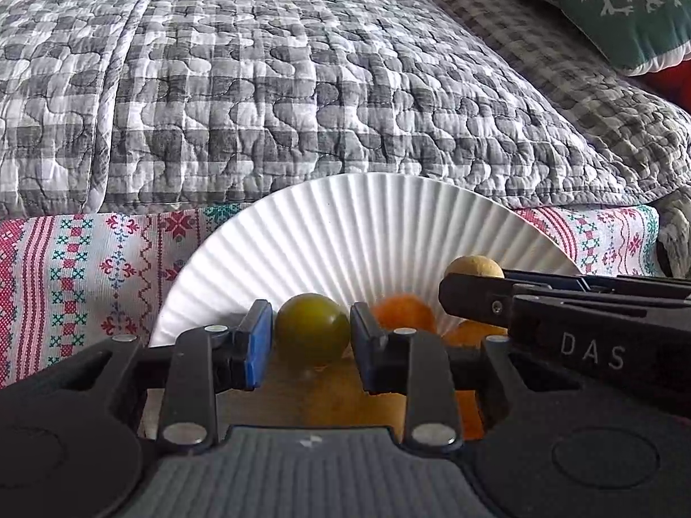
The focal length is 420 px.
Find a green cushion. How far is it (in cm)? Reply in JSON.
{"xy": [629, 14], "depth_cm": 30.9}
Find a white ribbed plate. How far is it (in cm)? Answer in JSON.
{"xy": [349, 239], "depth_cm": 19.8}
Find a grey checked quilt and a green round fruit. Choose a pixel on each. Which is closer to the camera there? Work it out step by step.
Grey checked quilt: pixel (157, 71), depth ≈ 22.3 cm
Green round fruit: pixel (311, 326), depth ≈ 14.0 cm
Compare the depths: 14.0 < 22.3
Closer: green round fruit
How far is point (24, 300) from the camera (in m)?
0.167
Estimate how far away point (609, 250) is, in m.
0.238
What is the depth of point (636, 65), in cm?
30.8
